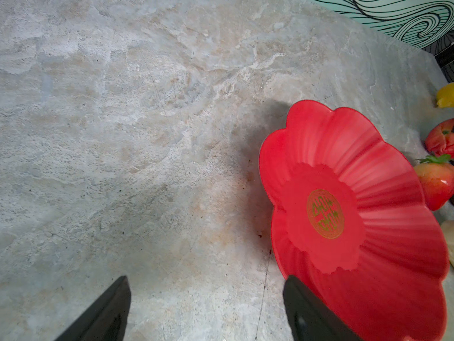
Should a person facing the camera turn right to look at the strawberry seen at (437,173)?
No
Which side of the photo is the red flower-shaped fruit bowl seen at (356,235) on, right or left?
Right
